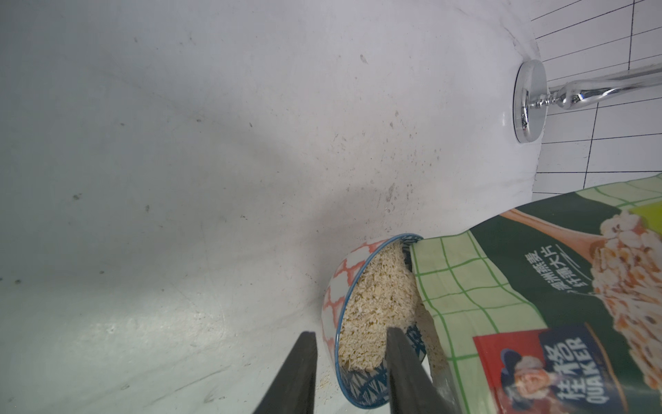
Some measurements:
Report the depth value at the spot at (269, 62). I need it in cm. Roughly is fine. The camera is 15 centimeters from the spot at (269, 62).
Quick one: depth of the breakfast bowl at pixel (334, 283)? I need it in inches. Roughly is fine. It's about 6 inches away.
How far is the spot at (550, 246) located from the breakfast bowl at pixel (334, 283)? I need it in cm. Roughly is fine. ~14 centimeters
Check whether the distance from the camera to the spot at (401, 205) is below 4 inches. No.
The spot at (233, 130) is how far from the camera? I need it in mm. That's 138 millimeters.
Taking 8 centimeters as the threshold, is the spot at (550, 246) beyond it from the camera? Yes.
